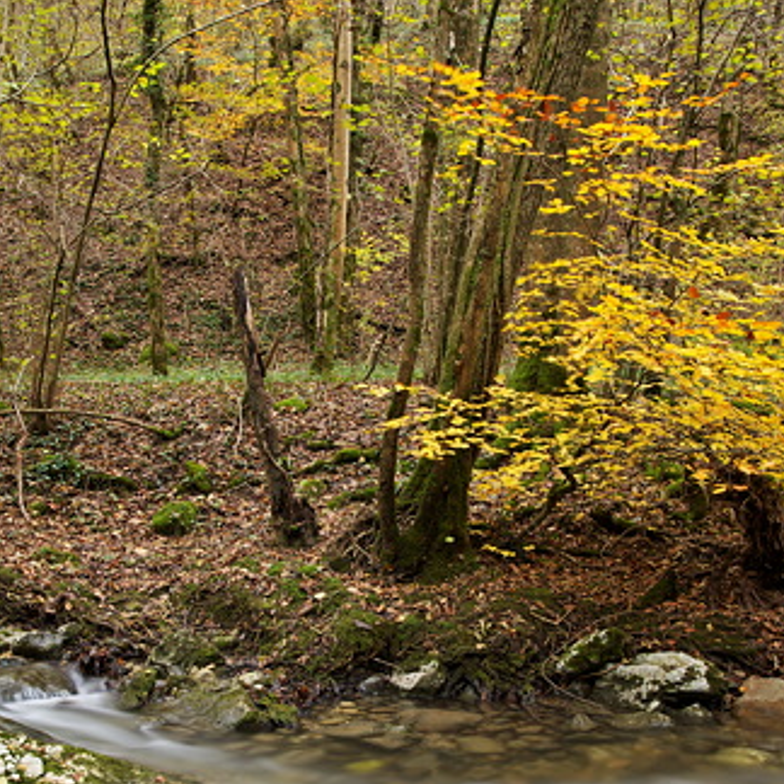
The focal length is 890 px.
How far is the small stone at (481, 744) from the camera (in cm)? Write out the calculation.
Opposite edges: (457, 743), (504, 746)
Physical size ≈ 31.9 cm
Apparent size = √((504 - 457)² + (746 - 743)²) = 47 px
Depth = focal length · physical size / apparent size = 890 · 31.9 / 47 = 604.1 cm
